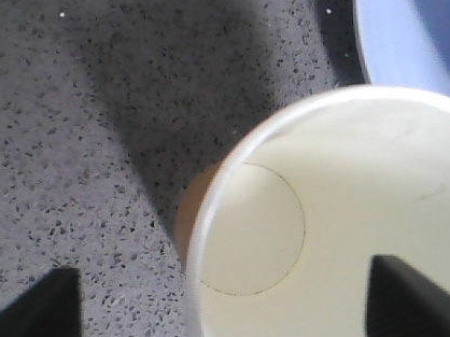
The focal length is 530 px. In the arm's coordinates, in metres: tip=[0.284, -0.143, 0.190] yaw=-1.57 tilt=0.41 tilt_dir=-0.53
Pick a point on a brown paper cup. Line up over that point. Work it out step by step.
Brown paper cup: pixel (373, 238)
Going straight down, the gripper lands at: (172, 237)
Offset right in the image ~ 0.062 m
Offset up in the image ~ 0.003 m
Image right, in the arm's axes = (cos(yaw), sin(yaw)) = (cos(-1.57), sin(-1.57)) = (0.001, -1.000)
Image up, in the arm's axes = (-sin(yaw), cos(yaw)) = (1.000, 0.001)
Move = offset right * image right + offset up * image up = 0.062 * (0.001, -1.000) + 0.003 * (1.000, 0.001) = (0.003, -0.062) m
Target = tip + move = (0.284, -0.143) + (0.003, -0.062) = (0.287, -0.205) m
Distance to move = sqrt(0.003**2 + (-0.062)**2) = 0.062 m
Lined up before moving (within 0.02 m)? 0.062 >= 0.02, so no
